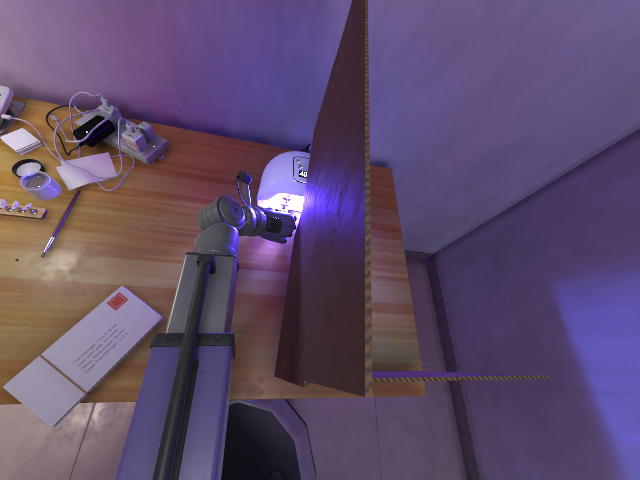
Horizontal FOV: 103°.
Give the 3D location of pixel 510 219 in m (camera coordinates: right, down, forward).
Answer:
(0.865, -0.093, 1.167)

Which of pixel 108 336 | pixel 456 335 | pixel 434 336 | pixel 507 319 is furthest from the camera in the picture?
pixel 434 336

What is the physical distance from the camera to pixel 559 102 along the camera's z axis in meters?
0.712

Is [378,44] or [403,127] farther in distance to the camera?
[403,127]

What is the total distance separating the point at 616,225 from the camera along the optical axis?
81.3 centimetres

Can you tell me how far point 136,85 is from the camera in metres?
0.676

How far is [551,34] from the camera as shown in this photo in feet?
1.860

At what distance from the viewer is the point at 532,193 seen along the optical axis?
1.083 meters

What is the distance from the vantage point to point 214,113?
75.0 centimetres

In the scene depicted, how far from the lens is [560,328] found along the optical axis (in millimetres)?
929

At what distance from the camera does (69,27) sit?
0.561m

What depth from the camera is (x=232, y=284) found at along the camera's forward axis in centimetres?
38.2

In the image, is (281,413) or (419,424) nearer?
(281,413)

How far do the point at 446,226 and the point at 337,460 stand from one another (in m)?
1.211

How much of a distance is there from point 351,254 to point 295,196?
59.0 cm

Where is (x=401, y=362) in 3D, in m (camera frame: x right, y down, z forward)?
(0.200, 0.301, 0.631)

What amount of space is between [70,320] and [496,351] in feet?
4.871

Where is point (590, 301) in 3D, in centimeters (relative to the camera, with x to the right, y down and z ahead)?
(90.0, 20.5, 85.5)

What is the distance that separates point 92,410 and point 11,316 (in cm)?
79.8

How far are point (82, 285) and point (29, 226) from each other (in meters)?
0.186

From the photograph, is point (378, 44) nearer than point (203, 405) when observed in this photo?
No

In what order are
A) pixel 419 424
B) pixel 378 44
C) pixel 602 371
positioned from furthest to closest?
pixel 419 424
pixel 602 371
pixel 378 44

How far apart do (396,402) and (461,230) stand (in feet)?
3.115
